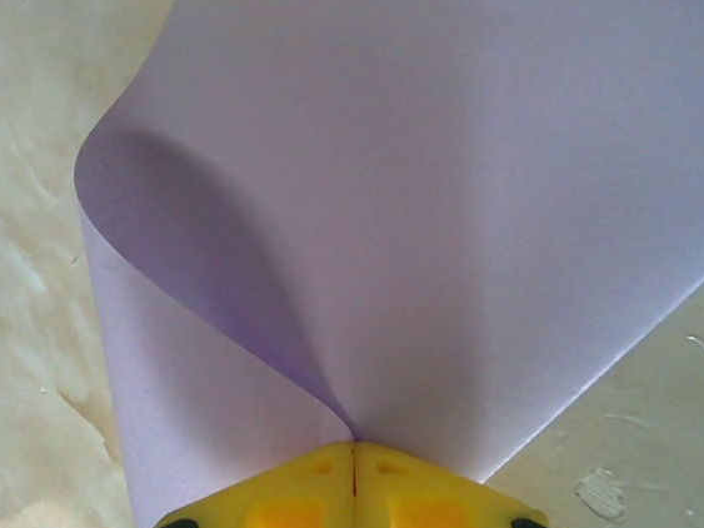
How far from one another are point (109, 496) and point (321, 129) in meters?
0.112

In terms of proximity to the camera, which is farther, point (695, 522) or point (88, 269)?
point (88, 269)

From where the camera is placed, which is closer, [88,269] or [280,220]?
[280,220]

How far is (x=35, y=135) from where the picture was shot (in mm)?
116

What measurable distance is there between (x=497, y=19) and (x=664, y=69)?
2.3 centimetres

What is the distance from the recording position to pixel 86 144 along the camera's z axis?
110 mm

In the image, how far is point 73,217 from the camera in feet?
0.378

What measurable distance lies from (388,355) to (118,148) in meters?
0.072

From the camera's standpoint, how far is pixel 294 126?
8.7 cm

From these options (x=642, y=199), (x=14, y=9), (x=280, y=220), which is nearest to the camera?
(x=642, y=199)

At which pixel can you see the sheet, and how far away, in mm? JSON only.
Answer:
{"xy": [449, 202], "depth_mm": 78}

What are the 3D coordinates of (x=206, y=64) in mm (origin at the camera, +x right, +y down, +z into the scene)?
(-27, -37, 93)

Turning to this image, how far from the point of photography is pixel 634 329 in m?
0.070

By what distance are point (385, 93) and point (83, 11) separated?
0.071 meters

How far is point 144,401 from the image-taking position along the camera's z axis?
11.4cm

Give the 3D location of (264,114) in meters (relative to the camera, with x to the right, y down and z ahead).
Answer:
(-0.016, -0.027, 0.089)

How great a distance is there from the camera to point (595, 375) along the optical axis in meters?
0.073

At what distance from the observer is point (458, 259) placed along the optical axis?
7.9cm
